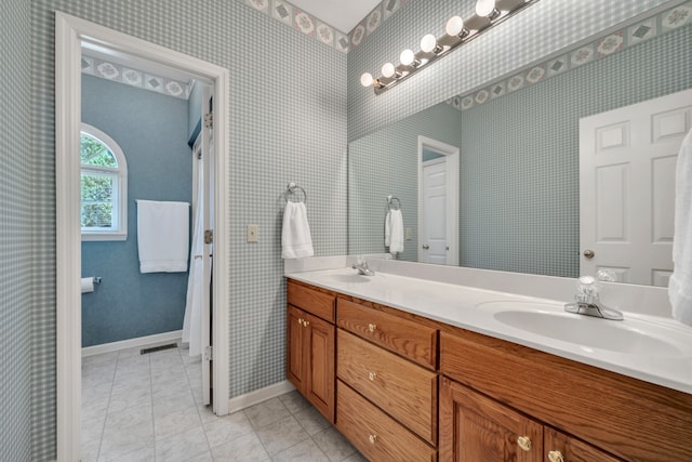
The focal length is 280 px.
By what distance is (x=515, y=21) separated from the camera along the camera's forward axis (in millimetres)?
1236

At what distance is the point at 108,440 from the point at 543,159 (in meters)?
2.42

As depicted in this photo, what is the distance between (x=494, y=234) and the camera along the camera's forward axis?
1316 mm

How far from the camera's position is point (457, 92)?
1.46 m

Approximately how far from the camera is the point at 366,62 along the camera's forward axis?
2.02m

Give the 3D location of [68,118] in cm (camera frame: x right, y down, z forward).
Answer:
(-121, -49, 123)

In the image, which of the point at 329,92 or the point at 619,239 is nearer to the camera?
the point at 619,239

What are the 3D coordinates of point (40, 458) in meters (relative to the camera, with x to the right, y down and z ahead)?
(-1.28, 0.95, 1.18)

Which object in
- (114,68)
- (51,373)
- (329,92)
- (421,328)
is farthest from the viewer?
(114,68)

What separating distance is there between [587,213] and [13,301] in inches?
81.6

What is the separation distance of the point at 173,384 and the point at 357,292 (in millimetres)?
1648

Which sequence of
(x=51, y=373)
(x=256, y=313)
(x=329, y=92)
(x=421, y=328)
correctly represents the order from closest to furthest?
1. (x=421, y=328)
2. (x=51, y=373)
3. (x=256, y=313)
4. (x=329, y=92)

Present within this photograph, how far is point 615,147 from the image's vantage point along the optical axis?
38.5 inches

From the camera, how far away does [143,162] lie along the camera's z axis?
273 cm

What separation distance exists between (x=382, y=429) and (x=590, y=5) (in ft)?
5.79

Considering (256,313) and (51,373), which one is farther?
(256,313)

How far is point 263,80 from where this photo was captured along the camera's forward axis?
1.76 m

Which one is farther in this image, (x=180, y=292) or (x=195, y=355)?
(x=180, y=292)

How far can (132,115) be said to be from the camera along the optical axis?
2.67 metres

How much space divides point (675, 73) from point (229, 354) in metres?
2.21

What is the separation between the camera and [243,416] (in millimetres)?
1618

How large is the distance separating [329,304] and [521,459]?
91 centimetres

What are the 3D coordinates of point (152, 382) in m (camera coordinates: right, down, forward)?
(-1.36, 1.07, 1.99)
